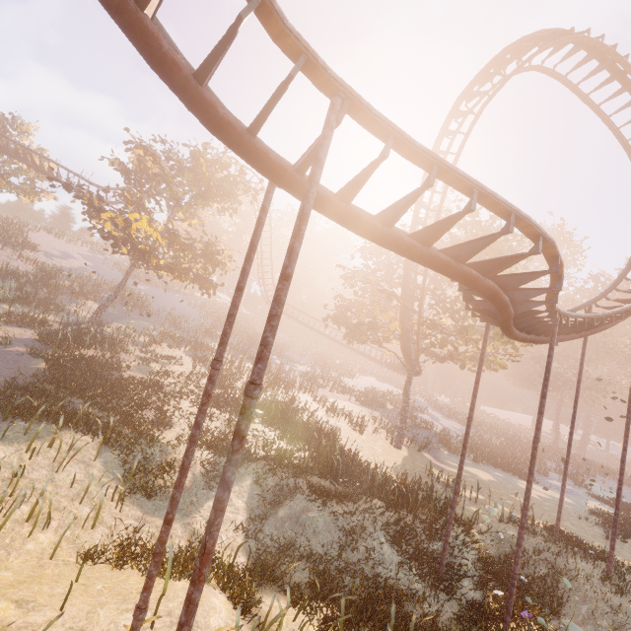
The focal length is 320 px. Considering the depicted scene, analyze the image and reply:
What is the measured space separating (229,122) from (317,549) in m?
12.6

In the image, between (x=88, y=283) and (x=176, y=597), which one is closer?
(x=176, y=597)

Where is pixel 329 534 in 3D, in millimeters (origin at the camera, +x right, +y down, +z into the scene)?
(516, 7920, 11391)

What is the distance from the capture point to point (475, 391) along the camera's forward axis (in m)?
11.7

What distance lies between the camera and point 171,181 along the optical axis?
68.9ft

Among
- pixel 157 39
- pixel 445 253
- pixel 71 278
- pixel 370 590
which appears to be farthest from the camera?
pixel 71 278

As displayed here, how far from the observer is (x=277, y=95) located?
4082mm

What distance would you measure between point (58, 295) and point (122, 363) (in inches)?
514

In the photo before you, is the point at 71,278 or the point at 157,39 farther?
the point at 71,278

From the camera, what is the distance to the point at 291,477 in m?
13.1

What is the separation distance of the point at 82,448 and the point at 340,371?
38429 mm

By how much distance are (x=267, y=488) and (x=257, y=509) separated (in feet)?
2.81

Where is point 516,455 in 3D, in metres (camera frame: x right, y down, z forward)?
(22.50, 15.64, 35.38)

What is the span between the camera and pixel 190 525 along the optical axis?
1002 centimetres

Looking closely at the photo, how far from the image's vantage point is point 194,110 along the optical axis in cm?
425

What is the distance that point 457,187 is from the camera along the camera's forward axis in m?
5.18

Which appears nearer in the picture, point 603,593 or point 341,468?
point 603,593

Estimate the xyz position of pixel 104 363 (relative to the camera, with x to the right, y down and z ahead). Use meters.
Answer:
(-12.32, 2.78, 18.38)

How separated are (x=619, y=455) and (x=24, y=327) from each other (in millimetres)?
109790

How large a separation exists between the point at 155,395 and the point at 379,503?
1261 cm

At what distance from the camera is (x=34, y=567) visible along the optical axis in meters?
7.12

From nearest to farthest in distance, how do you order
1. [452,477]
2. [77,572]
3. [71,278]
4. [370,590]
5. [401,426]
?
[77,572] → [370,590] → [452,477] → [401,426] → [71,278]

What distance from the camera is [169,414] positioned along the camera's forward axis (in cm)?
1608
